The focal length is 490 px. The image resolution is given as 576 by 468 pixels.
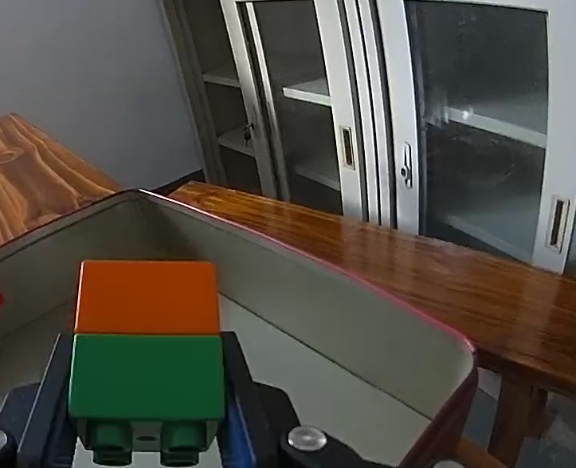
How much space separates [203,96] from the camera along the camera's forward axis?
1667 mm

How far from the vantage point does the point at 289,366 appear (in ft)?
0.80

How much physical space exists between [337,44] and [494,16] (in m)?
0.39

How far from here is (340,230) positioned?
955mm

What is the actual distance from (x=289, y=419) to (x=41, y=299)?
0.25 m

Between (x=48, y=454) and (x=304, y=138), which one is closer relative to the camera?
(x=48, y=454)

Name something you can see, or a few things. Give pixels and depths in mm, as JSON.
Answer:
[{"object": "orange brick", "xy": [146, 295], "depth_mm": 103}, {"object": "wooden bench", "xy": [432, 267], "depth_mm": 821}, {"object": "green brick", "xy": [146, 375], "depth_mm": 92}]

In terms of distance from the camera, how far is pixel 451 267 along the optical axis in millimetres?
811

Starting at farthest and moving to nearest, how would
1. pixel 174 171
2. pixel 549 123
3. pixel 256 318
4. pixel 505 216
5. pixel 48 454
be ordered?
1. pixel 174 171
2. pixel 505 216
3. pixel 549 123
4. pixel 256 318
5. pixel 48 454

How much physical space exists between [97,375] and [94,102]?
154.4 cm

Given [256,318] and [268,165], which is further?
[268,165]

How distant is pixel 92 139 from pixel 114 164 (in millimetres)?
124

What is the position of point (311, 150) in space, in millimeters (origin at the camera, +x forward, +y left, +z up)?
(1392, -71, 235)

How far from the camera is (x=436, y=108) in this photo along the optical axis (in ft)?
3.17

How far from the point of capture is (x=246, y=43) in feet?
4.18

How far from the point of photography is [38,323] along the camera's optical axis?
0.923 feet

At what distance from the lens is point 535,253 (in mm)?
854

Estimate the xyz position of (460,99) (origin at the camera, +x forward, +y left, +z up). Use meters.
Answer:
(0.925, -0.360, 0.258)
